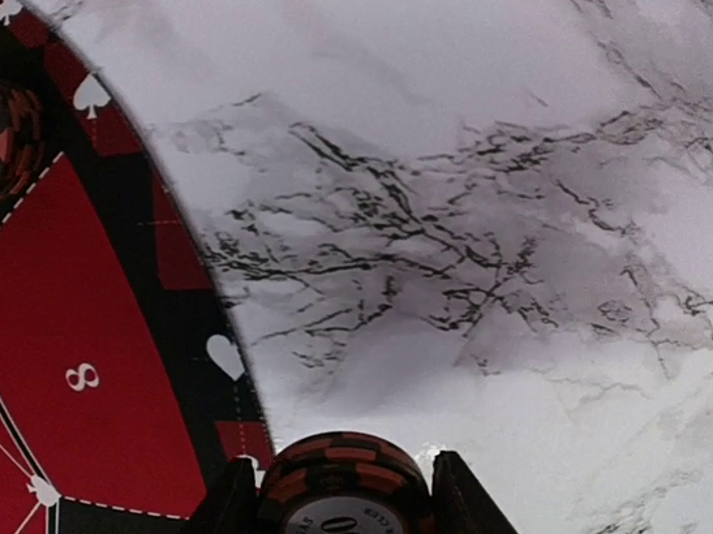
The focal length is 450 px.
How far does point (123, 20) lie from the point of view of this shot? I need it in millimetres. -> around 115 mm
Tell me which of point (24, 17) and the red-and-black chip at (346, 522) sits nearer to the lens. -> the red-and-black chip at (346, 522)
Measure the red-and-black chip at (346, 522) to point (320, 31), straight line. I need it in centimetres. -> around 12.6 cm
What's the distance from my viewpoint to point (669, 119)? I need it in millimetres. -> around 123 mm
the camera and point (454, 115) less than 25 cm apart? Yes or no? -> yes
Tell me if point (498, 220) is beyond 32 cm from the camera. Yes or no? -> no
